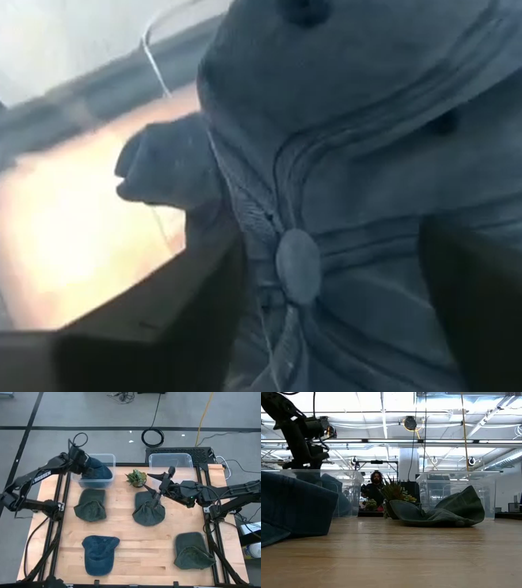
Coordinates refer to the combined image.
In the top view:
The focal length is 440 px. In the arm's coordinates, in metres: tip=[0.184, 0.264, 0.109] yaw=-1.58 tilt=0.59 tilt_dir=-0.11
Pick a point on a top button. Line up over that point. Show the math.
Top button: pixel (300, 262)
Where the gripper would land: (327, 231)
Offset right in the picture ≈ -0.007 m
Offset up in the picture ≈ -0.007 m
Picture right, in the arm's axes = (cos(yaw), sin(yaw)) = (cos(-1.58), sin(-1.58)) = (-0.009, -1.000)
Picture up, in the arm's axes = (-sin(yaw), cos(yaw)) = (1.000, -0.009)
Move = offset right · picture right + offset up · picture up = -0.007 · (-0.009, -1.000) + (-0.007) · (1.000, -0.009) = (-0.007, 0.007) m
Goal = tip + move = (0.184, 0.264) + (-0.007, 0.007) = (0.177, 0.271) m
Length of the move = √((-0.007)² + 0.007²) = 0.010 m
Already lined up (within 0.02 m)? 0.010 < 0.02, so yes
